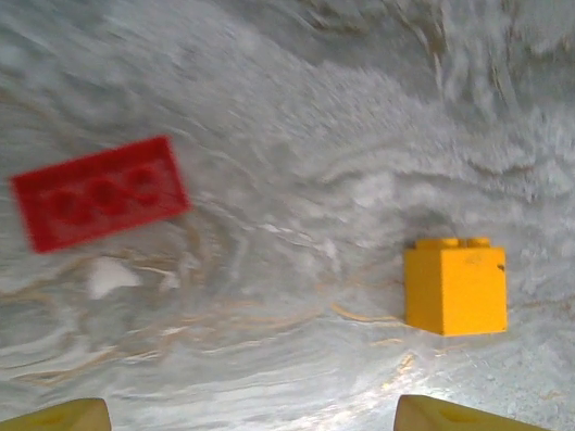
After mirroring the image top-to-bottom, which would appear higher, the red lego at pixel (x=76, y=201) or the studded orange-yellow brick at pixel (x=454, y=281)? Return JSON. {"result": "the studded orange-yellow brick"}
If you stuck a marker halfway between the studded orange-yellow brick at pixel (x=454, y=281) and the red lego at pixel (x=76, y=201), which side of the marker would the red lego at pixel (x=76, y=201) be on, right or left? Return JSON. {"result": "left"}
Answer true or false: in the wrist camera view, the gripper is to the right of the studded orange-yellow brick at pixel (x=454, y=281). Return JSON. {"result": "false"}
